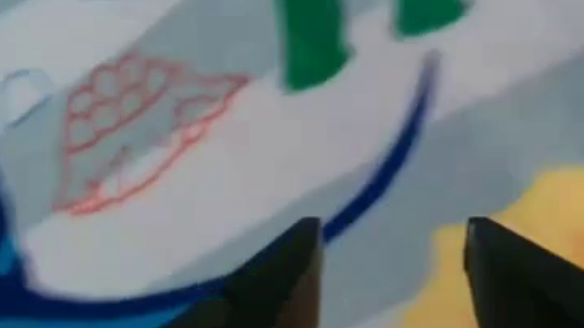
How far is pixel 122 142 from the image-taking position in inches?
7.91

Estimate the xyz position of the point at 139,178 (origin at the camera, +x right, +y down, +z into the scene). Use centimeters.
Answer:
(-5.4, 0.5, 19.6)

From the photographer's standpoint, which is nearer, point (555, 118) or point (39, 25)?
point (555, 118)

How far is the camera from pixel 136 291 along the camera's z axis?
192mm

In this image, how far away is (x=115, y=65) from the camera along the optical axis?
205 millimetres

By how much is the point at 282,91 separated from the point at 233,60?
0.88 inches

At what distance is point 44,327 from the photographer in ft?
0.670

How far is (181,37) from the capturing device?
19.6 centimetres

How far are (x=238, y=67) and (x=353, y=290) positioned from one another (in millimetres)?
86

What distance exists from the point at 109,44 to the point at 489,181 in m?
0.149

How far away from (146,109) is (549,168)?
140mm

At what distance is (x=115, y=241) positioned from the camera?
197 mm

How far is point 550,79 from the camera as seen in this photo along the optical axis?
14.8 centimetres

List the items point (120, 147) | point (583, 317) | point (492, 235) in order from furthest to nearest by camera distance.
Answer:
point (120, 147) → point (492, 235) → point (583, 317)

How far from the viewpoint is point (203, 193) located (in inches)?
7.34

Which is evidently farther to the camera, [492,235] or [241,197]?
[241,197]

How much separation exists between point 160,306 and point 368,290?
0.074 m

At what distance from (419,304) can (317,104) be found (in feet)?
0.235

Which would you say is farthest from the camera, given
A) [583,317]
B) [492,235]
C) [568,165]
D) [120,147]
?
[120,147]

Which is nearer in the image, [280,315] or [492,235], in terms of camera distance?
[280,315]

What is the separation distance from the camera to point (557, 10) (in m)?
0.149

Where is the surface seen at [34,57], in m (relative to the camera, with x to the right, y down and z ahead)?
(-0.101, -0.043, 0.220)

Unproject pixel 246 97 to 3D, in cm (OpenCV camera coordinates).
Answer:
(-1.5, -2.3, 18.4)
